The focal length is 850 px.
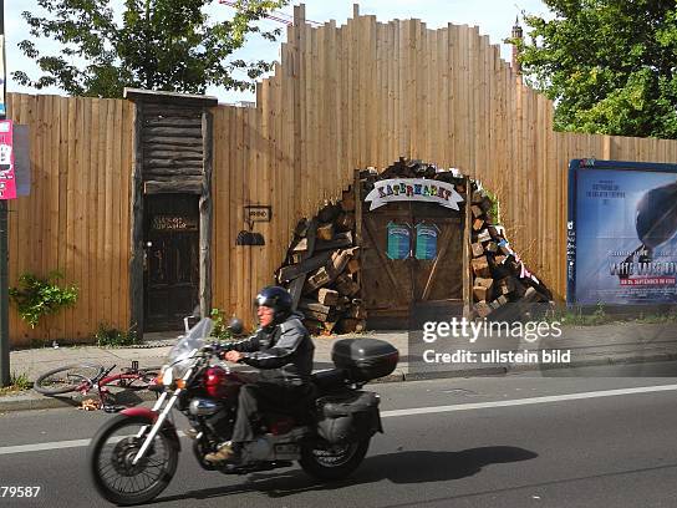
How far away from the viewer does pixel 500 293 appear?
52.4 feet

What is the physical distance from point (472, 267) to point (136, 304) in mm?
6238

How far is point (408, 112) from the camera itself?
50.0 ft

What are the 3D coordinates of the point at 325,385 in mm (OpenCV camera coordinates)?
(-100, 1003, 6484)

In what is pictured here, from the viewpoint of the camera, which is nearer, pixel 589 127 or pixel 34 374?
pixel 34 374

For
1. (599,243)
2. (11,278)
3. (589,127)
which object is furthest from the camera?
(589,127)

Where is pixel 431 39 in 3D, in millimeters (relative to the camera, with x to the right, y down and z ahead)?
(1696, -3927, 15524)

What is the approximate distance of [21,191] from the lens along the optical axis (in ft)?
31.3

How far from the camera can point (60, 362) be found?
1122cm

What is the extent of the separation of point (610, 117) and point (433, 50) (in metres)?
8.69

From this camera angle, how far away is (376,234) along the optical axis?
15.0m

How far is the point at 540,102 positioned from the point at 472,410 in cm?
909

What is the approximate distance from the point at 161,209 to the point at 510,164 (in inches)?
271

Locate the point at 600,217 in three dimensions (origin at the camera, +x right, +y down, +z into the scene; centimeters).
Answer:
(533, -75, 1726)

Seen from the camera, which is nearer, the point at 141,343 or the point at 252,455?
the point at 252,455

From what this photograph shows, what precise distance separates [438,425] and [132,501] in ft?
11.8

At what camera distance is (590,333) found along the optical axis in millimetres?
15266

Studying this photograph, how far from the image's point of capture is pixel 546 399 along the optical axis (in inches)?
391

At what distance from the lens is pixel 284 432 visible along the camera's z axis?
612 cm

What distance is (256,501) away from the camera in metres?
5.90

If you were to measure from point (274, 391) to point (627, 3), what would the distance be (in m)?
20.1

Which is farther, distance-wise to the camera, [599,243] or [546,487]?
[599,243]

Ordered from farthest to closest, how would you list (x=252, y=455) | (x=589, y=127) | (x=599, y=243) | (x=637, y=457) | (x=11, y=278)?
(x=589, y=127) → (x=599, y=243) → (x=11, y=278) → (x=637, y=457) → (x=252, y=455)
